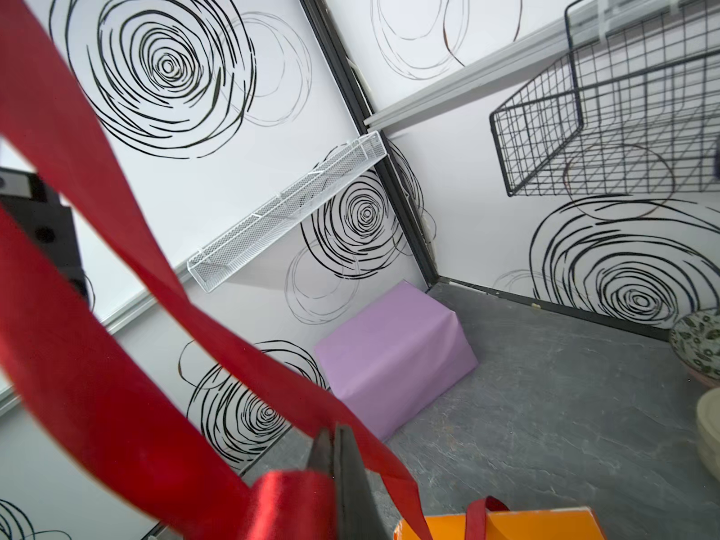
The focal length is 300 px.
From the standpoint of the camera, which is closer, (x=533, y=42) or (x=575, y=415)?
(x=533, y=42)

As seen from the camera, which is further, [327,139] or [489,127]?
[327,139]

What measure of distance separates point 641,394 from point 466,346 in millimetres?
215

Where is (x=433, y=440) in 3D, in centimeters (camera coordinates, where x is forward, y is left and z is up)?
(50.2, -11.5, -25.8)

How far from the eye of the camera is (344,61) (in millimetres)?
651

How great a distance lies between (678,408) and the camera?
40.7 cm

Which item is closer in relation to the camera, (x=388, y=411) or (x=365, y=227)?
(x=388, y=411)

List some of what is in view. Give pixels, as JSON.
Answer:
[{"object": "red ribbon", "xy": [59, 326]}]

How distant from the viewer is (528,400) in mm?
489

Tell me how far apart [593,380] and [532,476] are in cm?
16.5

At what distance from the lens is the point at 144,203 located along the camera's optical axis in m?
0.513

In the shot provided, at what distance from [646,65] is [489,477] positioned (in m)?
0.480

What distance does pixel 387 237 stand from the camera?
2.661ft

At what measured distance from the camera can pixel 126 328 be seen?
1.707ft

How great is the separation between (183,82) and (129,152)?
153mm

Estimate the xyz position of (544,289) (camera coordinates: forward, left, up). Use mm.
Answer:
(646, -366, -37)

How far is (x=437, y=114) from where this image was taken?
0.595 m

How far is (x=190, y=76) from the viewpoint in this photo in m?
0.524
